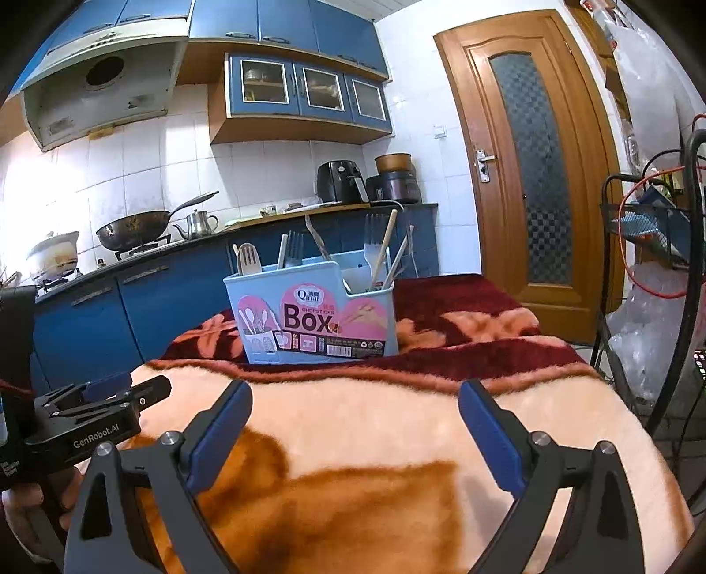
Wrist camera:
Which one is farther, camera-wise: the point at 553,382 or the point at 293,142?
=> The point at 293,142
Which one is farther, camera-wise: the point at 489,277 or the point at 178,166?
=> The point at 489,277
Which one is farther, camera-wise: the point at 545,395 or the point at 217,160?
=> The point at 217,160
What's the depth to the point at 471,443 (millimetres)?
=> ~146 millimetres
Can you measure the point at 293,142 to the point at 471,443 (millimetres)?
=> ~1697 millimetres
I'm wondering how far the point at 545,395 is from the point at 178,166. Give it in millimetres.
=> ~1505 millimetres
